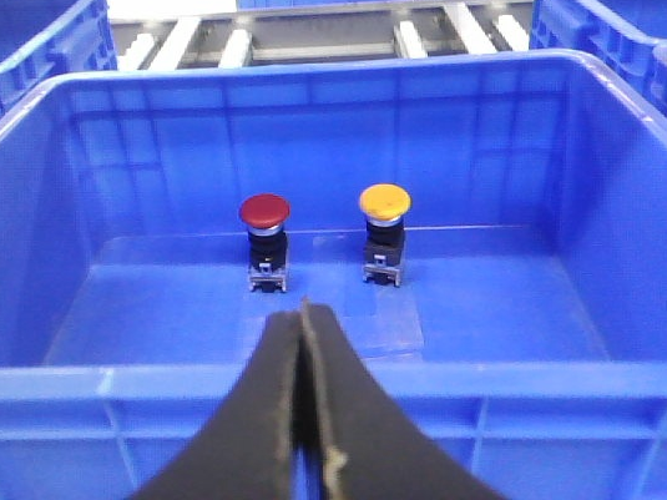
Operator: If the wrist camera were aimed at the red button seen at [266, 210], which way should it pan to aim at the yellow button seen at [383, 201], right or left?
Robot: right
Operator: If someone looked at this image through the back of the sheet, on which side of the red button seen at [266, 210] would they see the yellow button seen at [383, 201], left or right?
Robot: left
